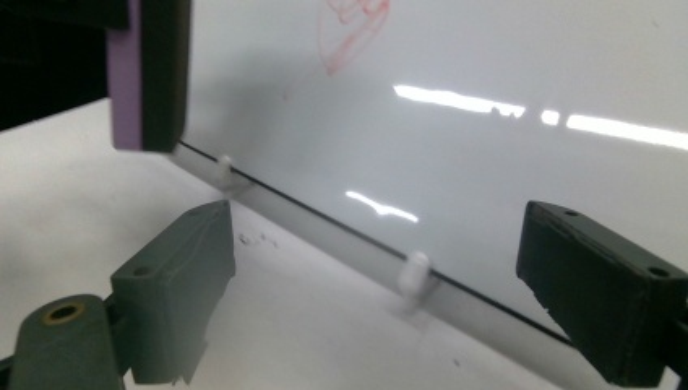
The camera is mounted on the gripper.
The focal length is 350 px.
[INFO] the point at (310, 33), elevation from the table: 11.0 centimetres.
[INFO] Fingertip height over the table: 9.9 centimetres.
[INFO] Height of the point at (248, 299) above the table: 0.0 centimetres.
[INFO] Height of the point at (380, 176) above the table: 5.5 centimetres.
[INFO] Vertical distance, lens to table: 17.6 centimetres.
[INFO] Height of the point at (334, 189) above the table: 4.1 centimetres.
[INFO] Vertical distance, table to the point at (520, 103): 9.7 centimetres.
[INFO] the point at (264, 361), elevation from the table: 0.0 centimetres.
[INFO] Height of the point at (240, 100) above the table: 6.5 centimetres.
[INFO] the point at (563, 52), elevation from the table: 11.7 centimetres.
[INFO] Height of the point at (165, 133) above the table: 9.9 centimetres.
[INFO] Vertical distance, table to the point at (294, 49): 10.0 centimetres.
